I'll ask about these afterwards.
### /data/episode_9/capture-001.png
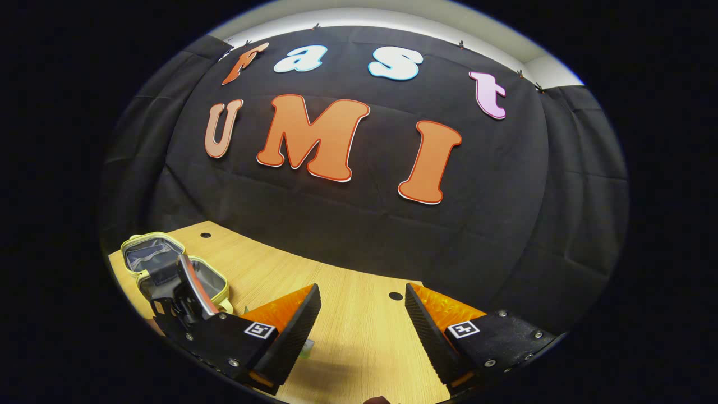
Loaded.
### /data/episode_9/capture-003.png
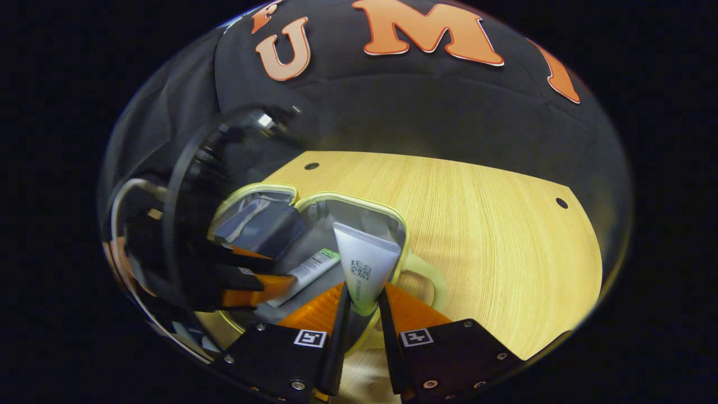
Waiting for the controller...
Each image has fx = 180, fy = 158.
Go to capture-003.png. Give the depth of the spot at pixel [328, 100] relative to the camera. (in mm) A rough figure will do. 495
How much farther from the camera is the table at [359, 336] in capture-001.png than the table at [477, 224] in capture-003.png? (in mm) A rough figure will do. 63
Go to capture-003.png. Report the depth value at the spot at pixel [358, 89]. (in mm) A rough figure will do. 426
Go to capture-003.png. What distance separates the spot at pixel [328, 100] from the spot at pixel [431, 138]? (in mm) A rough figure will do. 366
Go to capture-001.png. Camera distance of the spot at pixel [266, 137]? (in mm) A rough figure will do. 542
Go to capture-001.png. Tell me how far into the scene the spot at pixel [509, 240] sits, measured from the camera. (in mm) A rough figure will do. 586
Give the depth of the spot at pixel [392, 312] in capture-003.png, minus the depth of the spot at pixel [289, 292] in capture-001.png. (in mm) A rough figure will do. -413
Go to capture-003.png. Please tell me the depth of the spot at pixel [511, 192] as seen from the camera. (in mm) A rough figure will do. 379
